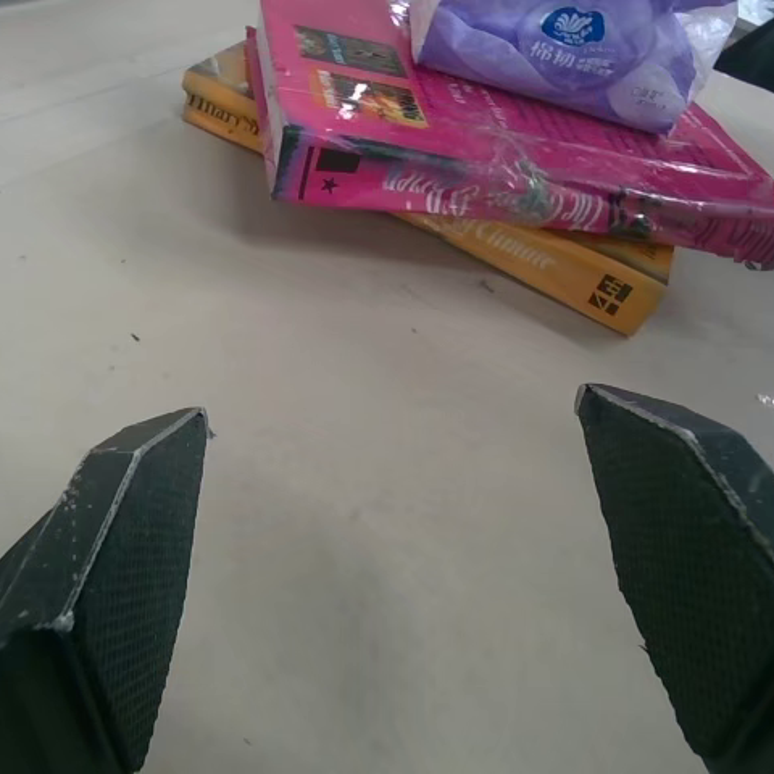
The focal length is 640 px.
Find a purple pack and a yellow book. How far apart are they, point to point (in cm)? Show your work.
Purple pack: at (629, 63), depth ~ 26.5 cm
Yellow book: at (608, 278), depth ~ 25.4 cm
Gap across the image ~ 9.3 cm
Depth gap = 26.5 - 25.4 = 1.1 cm
Straight-line distance = sqrt(gap across the image**2 + depth gap**2) = sqrt(9.3**2 + 1.1**2) = 9.4 cm
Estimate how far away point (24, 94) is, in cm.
27.5
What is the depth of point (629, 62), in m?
0.265
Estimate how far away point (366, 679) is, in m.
0.131
